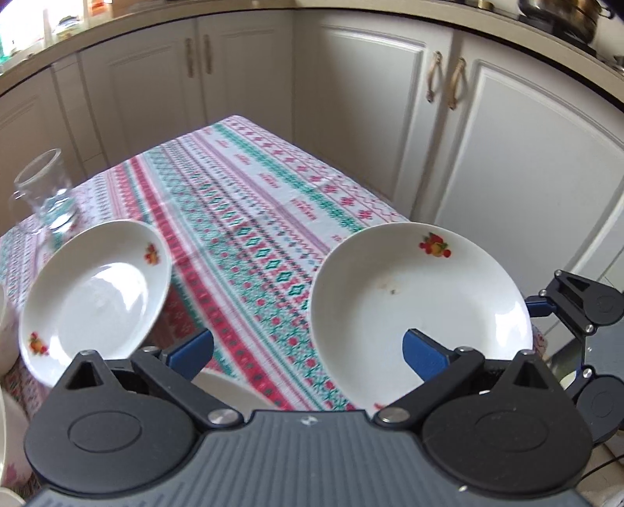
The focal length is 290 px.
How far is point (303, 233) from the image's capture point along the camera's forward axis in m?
0.30

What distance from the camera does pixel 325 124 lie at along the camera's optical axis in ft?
3.33

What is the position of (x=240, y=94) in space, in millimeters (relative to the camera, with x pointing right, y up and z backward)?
(-253, 616, -915)

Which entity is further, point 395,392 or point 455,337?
point 455,337

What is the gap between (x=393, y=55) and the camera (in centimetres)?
62.4

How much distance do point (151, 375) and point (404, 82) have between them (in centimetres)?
83.9

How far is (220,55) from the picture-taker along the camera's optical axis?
764mm

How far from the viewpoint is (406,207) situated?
90.5cm

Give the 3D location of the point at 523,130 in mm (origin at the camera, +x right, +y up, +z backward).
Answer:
(485, 300, -475)

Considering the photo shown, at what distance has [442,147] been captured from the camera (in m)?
0.69

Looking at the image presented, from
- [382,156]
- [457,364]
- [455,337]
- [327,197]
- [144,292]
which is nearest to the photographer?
[457,364]

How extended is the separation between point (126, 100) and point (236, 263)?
82.2 centimetres

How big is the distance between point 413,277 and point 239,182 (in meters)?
0.24

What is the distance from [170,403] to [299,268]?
202 millimetres

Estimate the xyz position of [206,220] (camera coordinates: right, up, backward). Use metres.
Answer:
(-0.115, 0.048, -0.311)

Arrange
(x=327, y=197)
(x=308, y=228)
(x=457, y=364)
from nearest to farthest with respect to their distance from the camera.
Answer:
1. (x=457, y=364)
2. (x=308, y=228)
3. (x=327, y=197)

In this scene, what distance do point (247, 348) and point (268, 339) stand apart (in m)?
0.02

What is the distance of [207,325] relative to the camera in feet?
0.74

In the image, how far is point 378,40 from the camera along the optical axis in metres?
0.63

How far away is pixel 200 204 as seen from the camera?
32.9cm

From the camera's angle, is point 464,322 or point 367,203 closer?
point 464,322

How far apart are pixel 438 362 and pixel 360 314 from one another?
132 mm

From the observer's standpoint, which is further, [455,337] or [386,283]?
[386,283]
